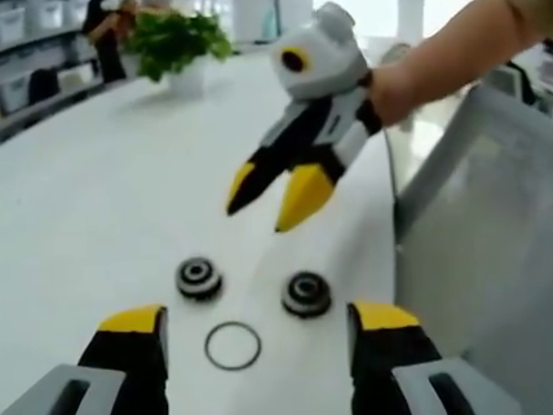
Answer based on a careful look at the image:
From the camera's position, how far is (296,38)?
7.50 inches

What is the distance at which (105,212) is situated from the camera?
32.8 cm

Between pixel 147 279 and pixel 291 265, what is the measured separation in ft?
0.468

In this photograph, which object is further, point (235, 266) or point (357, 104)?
point (235, 266)

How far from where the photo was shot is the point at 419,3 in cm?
350.1

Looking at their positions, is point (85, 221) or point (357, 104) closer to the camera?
point (357, 104)

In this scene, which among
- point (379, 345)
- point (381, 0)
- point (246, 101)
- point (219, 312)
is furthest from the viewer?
point (381, 0)

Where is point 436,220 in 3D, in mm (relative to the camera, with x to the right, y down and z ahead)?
(189, 19, 288)

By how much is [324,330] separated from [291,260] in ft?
0.273

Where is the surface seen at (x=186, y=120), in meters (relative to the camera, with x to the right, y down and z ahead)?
(-0.213, -0.205, 0.608)

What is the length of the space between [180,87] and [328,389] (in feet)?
2.887

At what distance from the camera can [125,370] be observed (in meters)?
0.062

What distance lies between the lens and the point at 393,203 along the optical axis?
34.6 cm

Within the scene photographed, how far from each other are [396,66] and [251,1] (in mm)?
5248

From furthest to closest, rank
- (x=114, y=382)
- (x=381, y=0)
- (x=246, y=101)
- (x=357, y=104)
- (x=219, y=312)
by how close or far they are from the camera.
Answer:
(x=381, y=0)
(x=246, y=101)
(x=219, y=312)
(x=357, y=104)
(x=114, y=382)

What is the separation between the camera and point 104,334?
3.03 inches

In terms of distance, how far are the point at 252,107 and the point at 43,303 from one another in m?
0.620

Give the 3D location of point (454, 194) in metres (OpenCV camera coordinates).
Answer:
(0.202, -0.009, 0.266)

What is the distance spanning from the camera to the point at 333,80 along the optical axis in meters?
0.206

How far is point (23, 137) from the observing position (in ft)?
2.105

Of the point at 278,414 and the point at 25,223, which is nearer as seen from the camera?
the point at 278,414

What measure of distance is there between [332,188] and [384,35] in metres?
5.346

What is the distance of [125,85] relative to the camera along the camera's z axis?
113.0 cm
